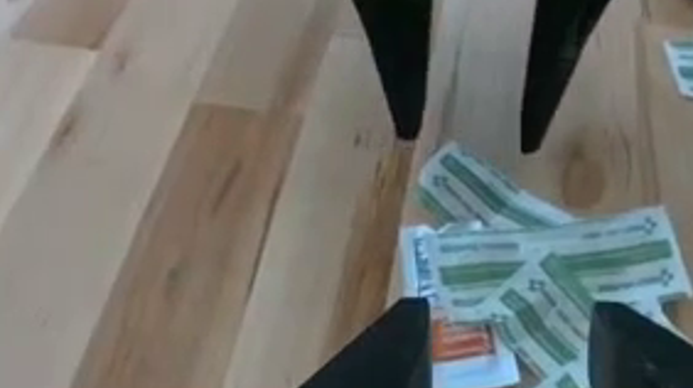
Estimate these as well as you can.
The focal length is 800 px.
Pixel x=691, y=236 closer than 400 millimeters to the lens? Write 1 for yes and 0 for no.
1

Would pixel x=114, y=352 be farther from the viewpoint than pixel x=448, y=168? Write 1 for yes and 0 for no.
0

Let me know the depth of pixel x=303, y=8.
353 millimeters

